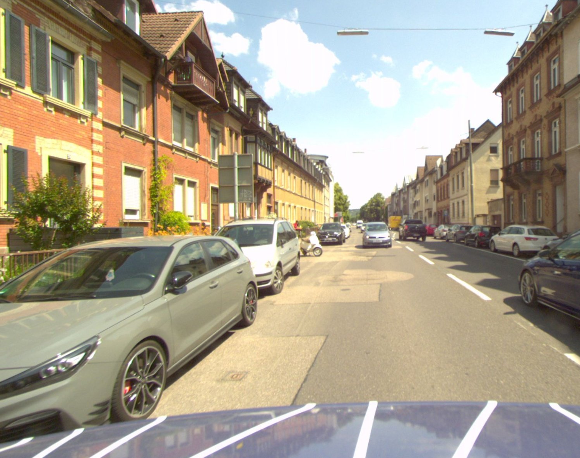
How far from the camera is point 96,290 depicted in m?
4.17

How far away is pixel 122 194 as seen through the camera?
14.1m

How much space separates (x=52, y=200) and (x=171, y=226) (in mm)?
7467

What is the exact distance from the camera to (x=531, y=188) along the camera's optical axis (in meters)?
19.4

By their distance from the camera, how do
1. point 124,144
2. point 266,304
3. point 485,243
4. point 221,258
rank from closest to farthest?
point 221,258 → point 266,304 → point 124,144 → point 485,243

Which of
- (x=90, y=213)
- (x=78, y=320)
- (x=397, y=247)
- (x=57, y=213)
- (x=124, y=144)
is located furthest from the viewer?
(x=397, y=247)

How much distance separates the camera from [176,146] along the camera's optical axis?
1740 cm

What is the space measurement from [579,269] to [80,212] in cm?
942

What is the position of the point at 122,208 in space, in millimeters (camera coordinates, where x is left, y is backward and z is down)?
(5543, -14123, -737)

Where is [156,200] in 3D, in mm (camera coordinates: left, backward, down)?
(4990, -15686, -1144)

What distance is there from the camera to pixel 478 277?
9.21 metres

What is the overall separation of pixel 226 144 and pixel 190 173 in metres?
4.88

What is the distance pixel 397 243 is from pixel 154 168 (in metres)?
16.4

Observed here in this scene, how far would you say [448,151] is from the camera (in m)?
44.8

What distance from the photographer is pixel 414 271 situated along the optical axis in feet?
36.0

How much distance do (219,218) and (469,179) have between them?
85.8ft

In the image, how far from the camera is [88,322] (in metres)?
3.44

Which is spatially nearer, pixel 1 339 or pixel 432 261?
pixel 1 339

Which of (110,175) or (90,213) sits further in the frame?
(110,175)

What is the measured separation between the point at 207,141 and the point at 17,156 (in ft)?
32.8

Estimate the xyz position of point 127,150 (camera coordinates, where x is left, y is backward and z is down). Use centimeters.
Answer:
(552, -1442, -284)

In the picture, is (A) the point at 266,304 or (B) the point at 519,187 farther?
(B) the point at 519,187

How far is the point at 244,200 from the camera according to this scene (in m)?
15.7
